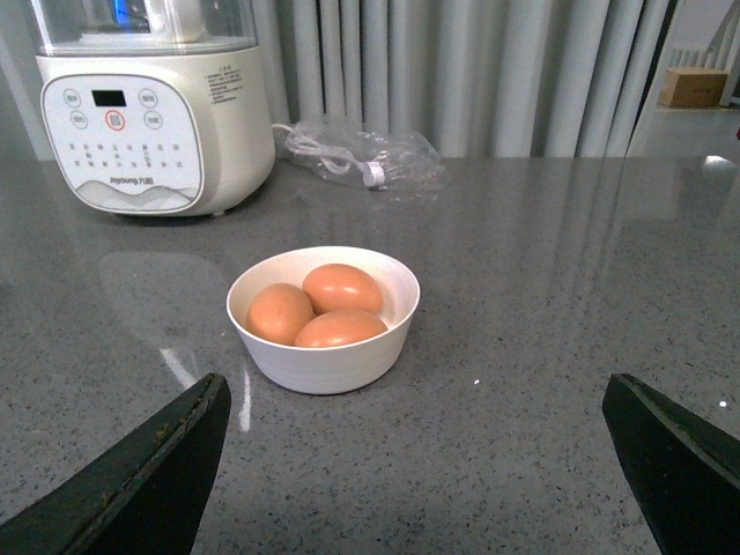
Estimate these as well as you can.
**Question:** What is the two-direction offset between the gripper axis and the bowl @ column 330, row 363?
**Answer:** 3.0 centimetres to the left, 8.8 centimetres down

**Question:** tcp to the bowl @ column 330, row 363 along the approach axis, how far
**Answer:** 11.3 centimetres

